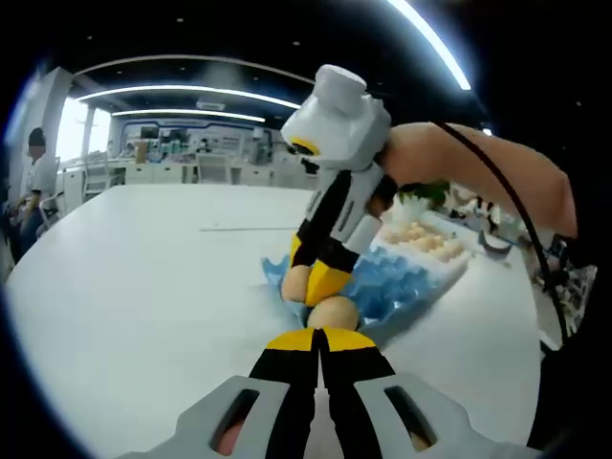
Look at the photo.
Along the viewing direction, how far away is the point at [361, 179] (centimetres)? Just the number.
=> 15.5
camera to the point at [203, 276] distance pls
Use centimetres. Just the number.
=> 22.5
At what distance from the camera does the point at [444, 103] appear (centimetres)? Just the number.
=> 257.4
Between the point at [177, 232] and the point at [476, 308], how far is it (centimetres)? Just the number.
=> 55.4
